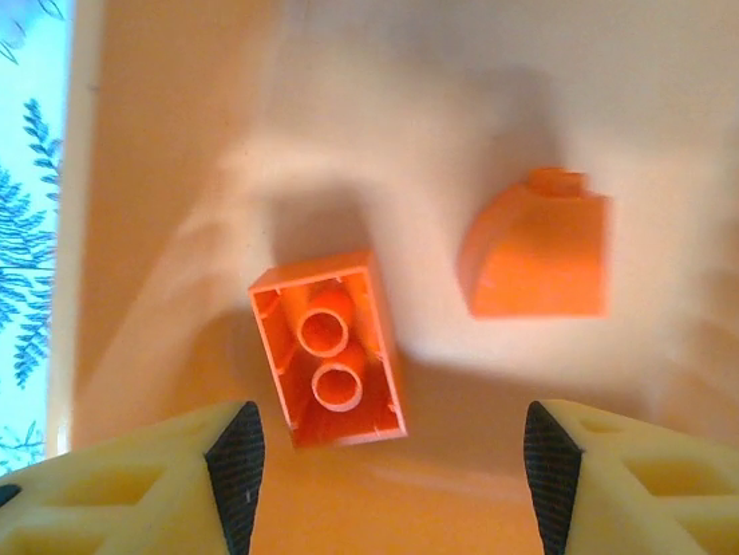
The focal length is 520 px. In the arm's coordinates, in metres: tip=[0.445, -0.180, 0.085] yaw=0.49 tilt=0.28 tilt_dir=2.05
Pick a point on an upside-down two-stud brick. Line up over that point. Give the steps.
Upside-down two-stud brick: at (331, 347)
Spot straight below the gripper: (391, 335)
Error right in the picture ≈ -0.016 m
Error up in the picture ≈ -0.003 m
Picture right, in the arm's axes = (cos(yaw), sin(yaw)) = (cos(0.49), sin(0.49)) = (0.882, 0.471)
Picture up, in the arm's axes = (-sin(yaw), cos(yaw)) = (-0.471, 0.882)
Move = error right × picture right + error up × picture up = -0.016 × (0.882, 0.471) + (-0.003) × (-0.471, 0.882) = (-0.013, -0.010) m
New position = tip + move = (0.445, -0.180) + (-0.013, -0.010) = (0.432, -0.190) m
Distance to move = √((-0.013)² + (-0.010)²) = 0.016 m
Lined up before the move (within 0.02 m)? 0.016 < 0.02, so yes
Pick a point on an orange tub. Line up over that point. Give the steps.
Orange tub: at (151, 73)
Spot straight below the gripper: (391, 335)
Error right in the picture ≈ -0.045 m
Error up in the picture ≈ 0.064 m
Picture right, in the arm's axes = (cos(yaw), sin(yaw)) = (cos(0.49), sin(0.49)) = (0.882, 0.471)
Picture up, in the arm's axes = (-sin(yaw), cos(yaw)) = (-0.471, 0.882)
Move = error right × picture right + error up × picture up = -0.045 × (0.882, 0.471) + 0.064 × (-0.471, 0.882) = (-0.070, 0.035) m
New position = tip + move = (0.445, -0.180) + (-0.070, 0.035) = (0.375, -0.145) m
Distance to move = √((-0.070)² + 0.035²) = 0.078 m
Lined up before the move (within 0.02 m)? 0.078 ≥ 0.02, so no
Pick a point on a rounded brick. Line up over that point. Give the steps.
Rounded brick: at (538, 247)
Spot straight below the gripper: (391, 335)
Error right in the picture ≈ 0.033 m
Error up in the picture ≈ 0.026 m
Picture right, in the arm's axes = (cos(yaw), sin(yaw)) = (cos(0.49), sin(0.49)) = (0.882, 0.471)
Picture up, in the arm's axes = (-sin(yaw), cos(yaw)) = (-0.471, 0.882)
Move = error right × picture right + error up × picture up = 0.033 × (0.882, 0.471) + 0.026 × (-0.471, 0.882) = (0.017, 0.038) m
New position = tip + move = (0.445, -0.180) + (0.017, 0.038) = (0.462, -0.142) m
Distance to move = √(0.017² + 0.038²) = 0.042 m
Lined up before the move (within 0.02 m)? 0.042 ≥ 0.02, so no
